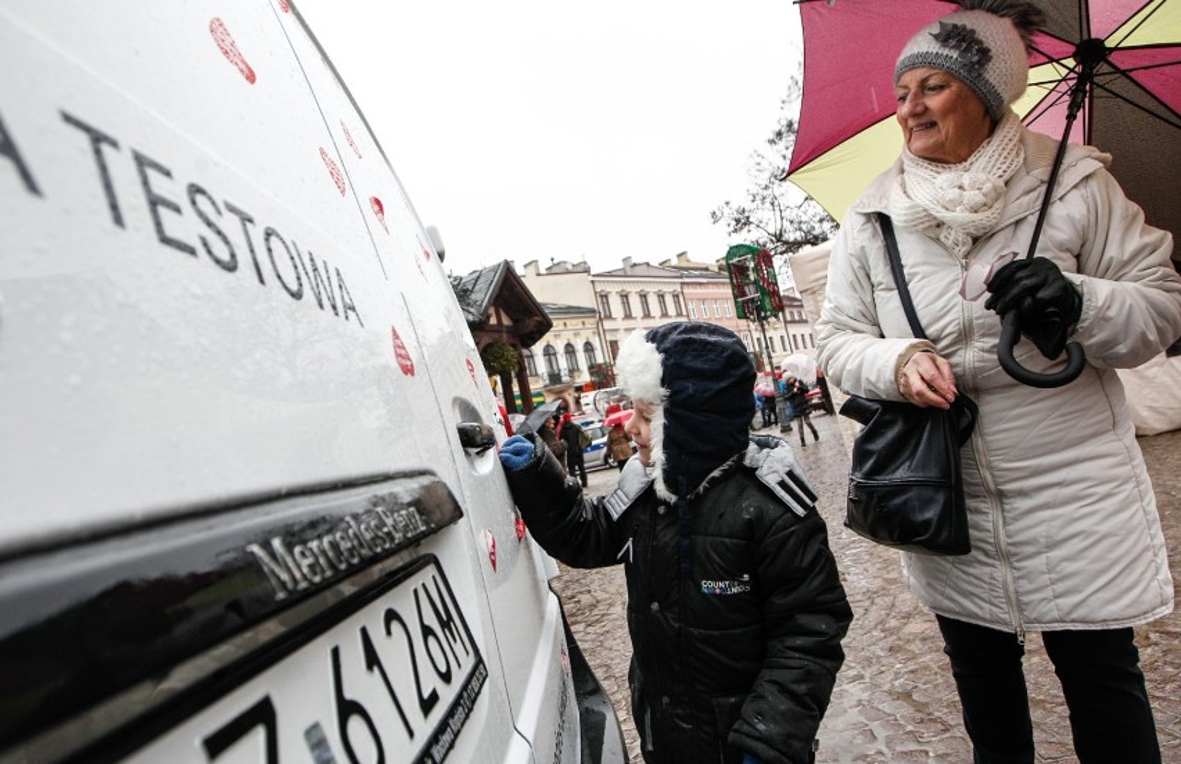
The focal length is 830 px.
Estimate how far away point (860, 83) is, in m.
2.027
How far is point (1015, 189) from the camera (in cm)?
148.6
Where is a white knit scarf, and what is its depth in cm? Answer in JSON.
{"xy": [959, 189], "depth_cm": 148.1}
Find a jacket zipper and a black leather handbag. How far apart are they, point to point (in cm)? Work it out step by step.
Jacket zipper: pixel (987, 469), depth ≈ 149.3 cm
Black leather handbag: pixel (910, 461), depth ≈ 148.6 cm
Offset in the image plane ≈ 14.3 cm
Depth offset = 149.3 − 148.6 = 0.7 cm
Total distance = √(offset in the image plane² + depth offset²) = √(14.3² + 0.7²) = 14.3 cm
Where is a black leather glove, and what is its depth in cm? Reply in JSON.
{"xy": [1037, 301], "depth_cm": 132.9}
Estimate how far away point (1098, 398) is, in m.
1.449
